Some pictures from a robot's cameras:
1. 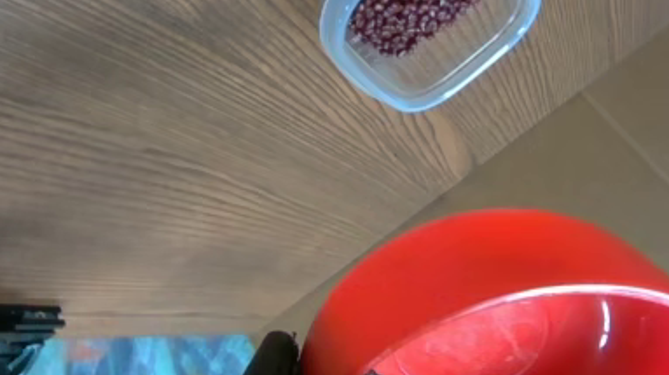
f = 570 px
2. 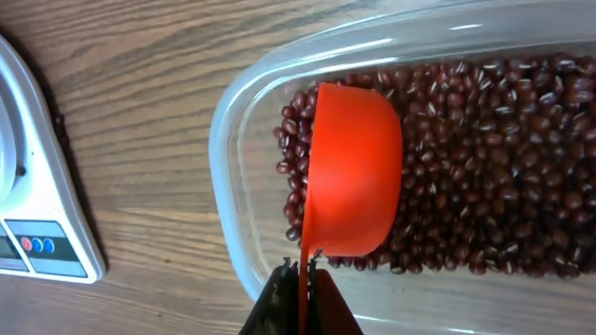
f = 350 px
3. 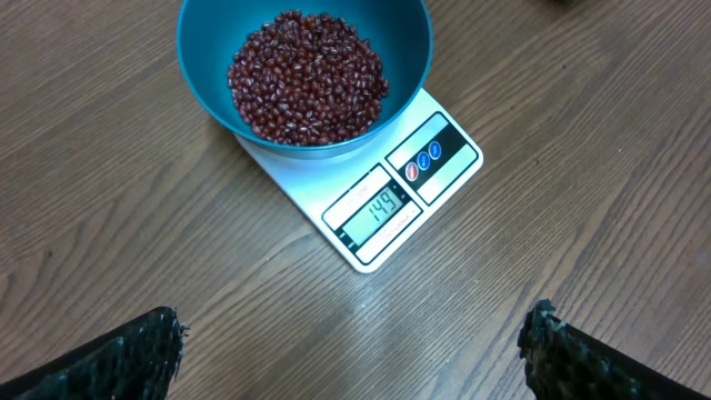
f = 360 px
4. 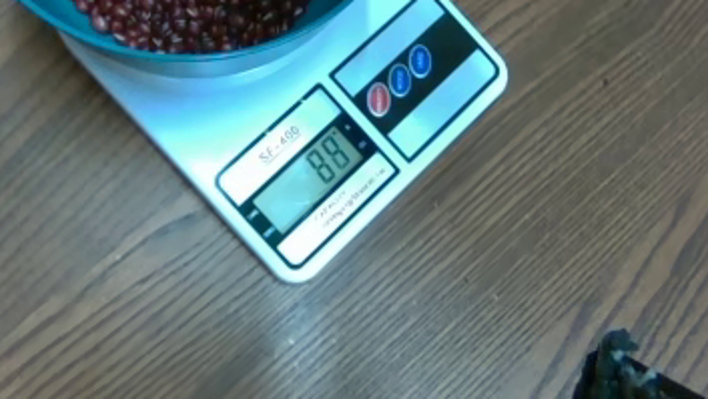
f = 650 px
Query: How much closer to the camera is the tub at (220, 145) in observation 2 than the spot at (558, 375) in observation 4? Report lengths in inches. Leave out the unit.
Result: 7.6
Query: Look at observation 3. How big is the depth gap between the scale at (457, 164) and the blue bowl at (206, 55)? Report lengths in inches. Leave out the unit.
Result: 2.3
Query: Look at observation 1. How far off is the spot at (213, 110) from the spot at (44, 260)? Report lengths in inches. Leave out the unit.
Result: 7.4
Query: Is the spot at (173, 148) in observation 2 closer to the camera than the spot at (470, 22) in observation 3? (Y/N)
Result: Y.
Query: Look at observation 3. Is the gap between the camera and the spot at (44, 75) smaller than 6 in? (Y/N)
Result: N.
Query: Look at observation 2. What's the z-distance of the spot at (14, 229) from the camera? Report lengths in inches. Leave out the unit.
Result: 11.4
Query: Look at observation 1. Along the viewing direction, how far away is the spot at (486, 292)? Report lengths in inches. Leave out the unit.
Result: 2.9
